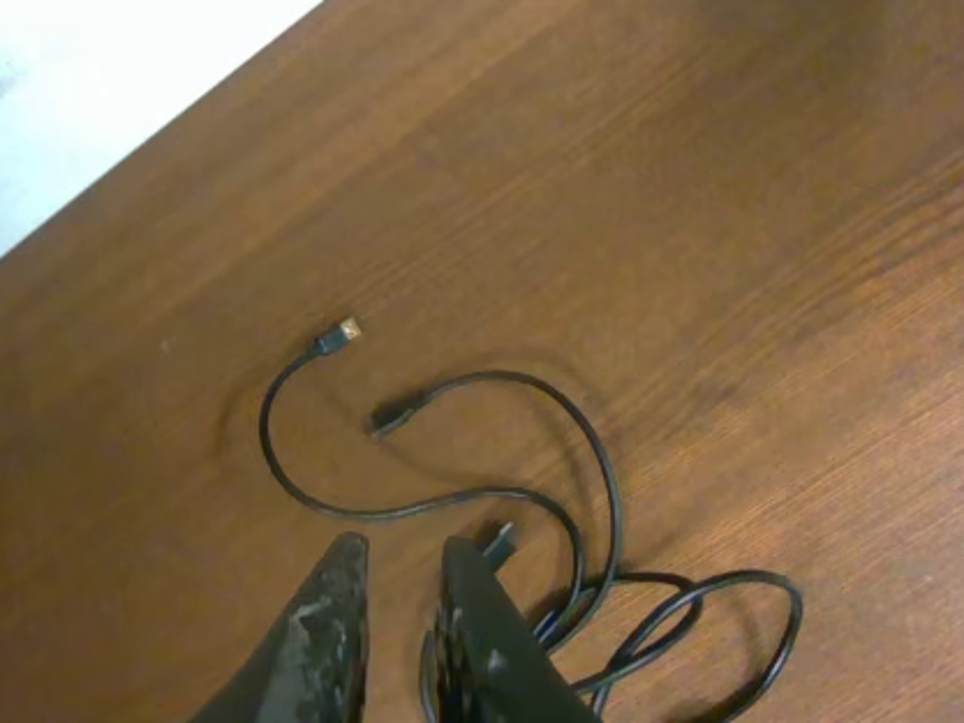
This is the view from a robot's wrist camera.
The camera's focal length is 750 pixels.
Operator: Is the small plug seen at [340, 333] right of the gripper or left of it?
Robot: Going by the photo, left.
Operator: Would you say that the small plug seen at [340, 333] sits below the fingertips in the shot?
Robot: Nope.
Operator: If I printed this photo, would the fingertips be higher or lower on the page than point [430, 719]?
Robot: The fingertips are higher in the photo.
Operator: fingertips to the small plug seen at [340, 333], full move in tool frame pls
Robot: The gripper should go 5.2 centimetres left, 16.8 centimetres down and 38.1 centimetres forward.
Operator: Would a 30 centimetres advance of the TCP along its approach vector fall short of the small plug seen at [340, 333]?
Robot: Yep.
